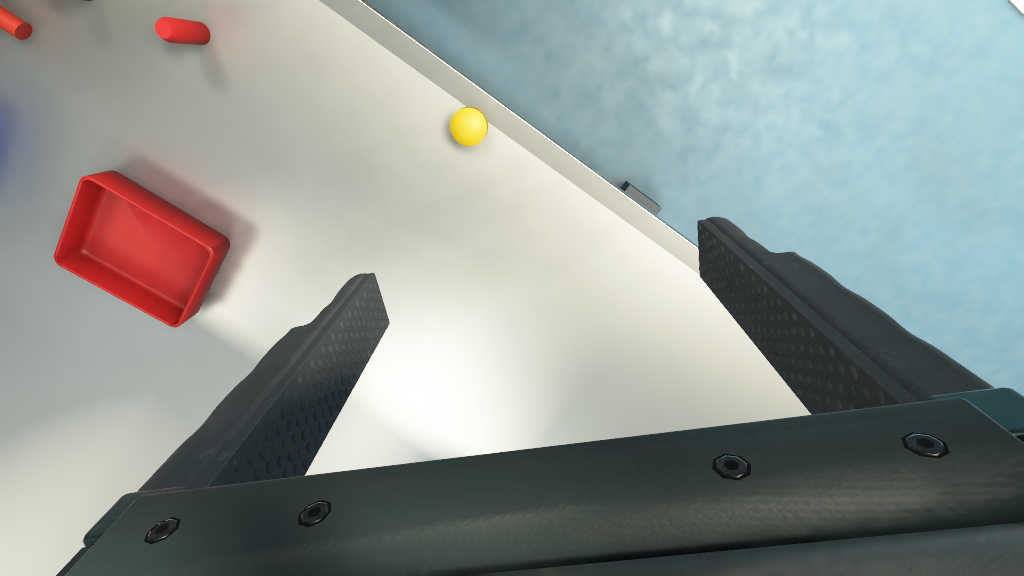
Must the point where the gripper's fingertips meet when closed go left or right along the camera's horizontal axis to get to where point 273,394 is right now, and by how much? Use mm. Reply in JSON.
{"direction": "left", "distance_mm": 71}

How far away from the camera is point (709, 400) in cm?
48.9

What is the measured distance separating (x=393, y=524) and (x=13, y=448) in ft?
2.327

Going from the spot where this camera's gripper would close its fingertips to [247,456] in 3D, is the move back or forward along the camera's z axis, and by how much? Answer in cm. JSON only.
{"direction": "back", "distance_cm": 9.3}

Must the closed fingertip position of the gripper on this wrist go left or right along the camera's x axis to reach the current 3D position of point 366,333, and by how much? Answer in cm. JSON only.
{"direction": "left", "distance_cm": 6.4}

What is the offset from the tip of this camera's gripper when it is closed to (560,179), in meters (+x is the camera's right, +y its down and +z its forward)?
(0.029, -0.082, 0.204)

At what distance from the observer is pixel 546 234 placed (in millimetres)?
430

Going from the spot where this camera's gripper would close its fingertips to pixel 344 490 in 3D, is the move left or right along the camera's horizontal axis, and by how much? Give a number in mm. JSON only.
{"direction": "left", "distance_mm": 35}

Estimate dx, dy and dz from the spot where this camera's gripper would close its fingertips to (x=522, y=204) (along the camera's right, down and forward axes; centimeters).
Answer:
(-0.1, -6.3, 21.3)

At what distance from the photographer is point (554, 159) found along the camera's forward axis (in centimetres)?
40.6

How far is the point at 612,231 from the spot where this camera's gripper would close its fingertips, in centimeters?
23.5

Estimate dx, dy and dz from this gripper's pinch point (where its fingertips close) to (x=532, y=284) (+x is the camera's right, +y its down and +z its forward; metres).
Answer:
(0.008, 0.003, 0.240)

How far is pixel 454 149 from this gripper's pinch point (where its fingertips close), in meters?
0.230

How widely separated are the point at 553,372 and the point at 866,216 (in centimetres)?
117.5

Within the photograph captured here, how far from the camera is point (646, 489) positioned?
6.7 centimetres

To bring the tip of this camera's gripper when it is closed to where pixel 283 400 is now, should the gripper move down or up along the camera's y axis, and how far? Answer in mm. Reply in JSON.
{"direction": "down", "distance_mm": 35}

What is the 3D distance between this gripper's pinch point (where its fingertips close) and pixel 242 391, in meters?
0.114

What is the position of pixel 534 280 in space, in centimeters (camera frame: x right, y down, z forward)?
(2.0, -0.7, 44.7)

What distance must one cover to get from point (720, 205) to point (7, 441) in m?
1.327

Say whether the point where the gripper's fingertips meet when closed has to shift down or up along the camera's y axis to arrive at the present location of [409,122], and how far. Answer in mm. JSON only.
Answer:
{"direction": "up", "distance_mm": 123}
